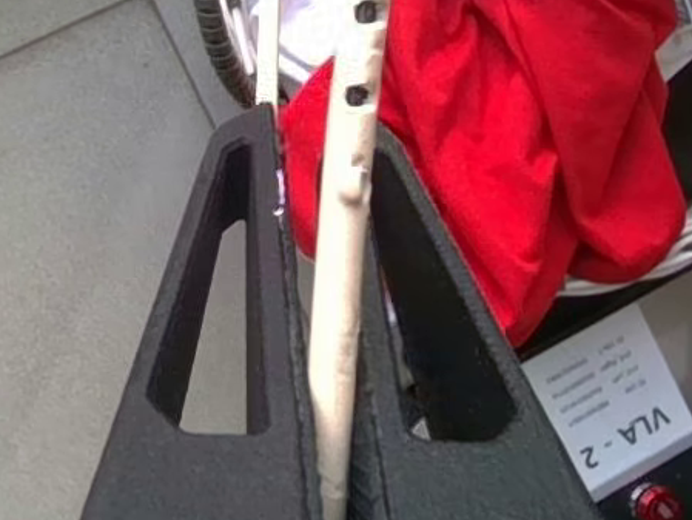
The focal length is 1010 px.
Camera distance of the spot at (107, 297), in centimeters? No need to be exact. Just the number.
84
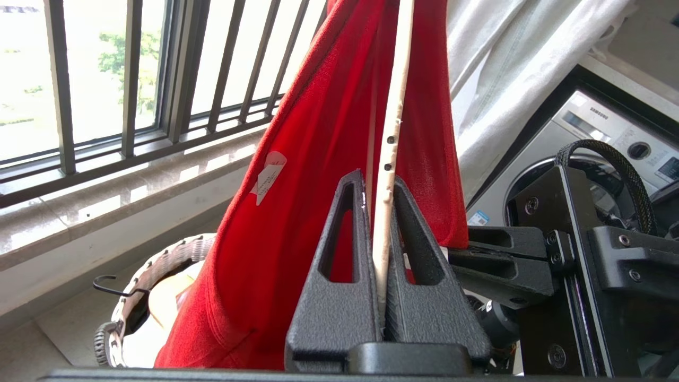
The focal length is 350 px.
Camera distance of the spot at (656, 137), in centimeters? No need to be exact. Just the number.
122
